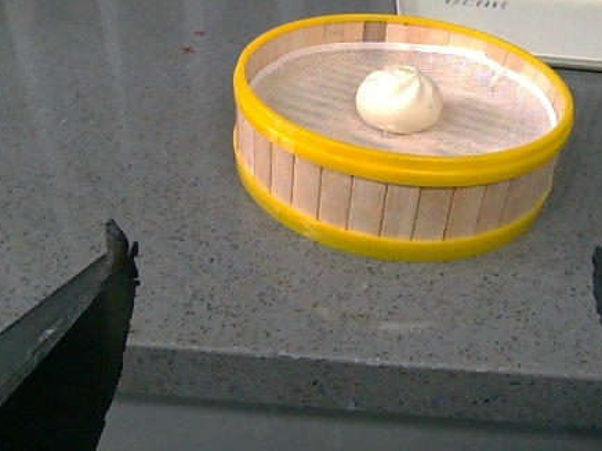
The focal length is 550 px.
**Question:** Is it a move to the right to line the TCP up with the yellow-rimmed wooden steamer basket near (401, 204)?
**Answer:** yes

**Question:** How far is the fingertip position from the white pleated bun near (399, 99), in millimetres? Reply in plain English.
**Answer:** The white pleated bun near (399, 99) is located 259 mm from the end effector's fingertips.

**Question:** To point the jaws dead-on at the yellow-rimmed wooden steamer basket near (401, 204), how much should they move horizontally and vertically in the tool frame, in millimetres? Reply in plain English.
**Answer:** Aligning the claw with the yellow-rimmed wooden steamer basket near (401, 204) in the gripper's own frame takes 37 mm right and 95 mm down.

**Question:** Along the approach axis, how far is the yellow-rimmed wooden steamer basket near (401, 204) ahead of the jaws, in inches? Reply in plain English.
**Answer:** Projected onto the approach axis, the distance from the fingertips to the yellow-rimmed wooden steamer basket near (401, 204) comes to 6.0 in.

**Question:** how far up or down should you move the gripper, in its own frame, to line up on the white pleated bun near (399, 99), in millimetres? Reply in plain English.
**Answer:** The up/down offset of the white pleated bun near (399, 99) from the tool axis, in the tool frame, is 78 mm down.

